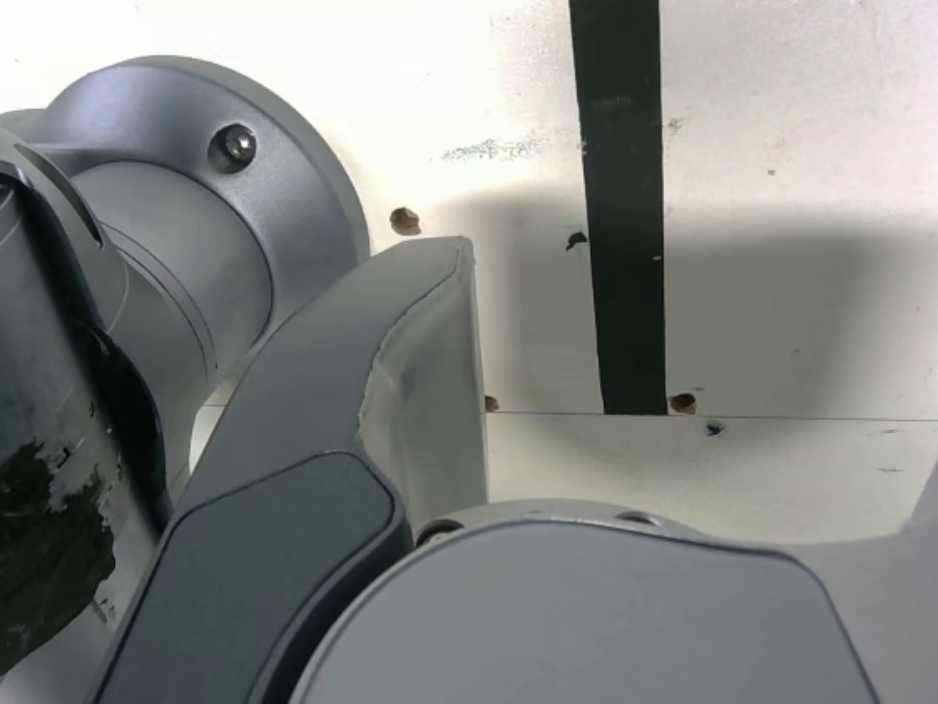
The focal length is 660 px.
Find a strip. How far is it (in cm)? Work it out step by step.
Position in the image: (621, 153)
Edge pixels: (583, 159), (663, 155)
Span in pixels = √((663 − 583)² + (159 − 155)²) = 80 px
True span ≈ 2.0 cm
Distance = focal length × true span ÷ span in pixels = 660 × 2.0 ÷ 80 = 16.5 cm
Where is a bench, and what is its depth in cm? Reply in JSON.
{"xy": [803, 104], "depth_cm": 15.2}
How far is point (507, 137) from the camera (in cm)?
17.1
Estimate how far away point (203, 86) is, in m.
0.17
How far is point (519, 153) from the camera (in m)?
0.17
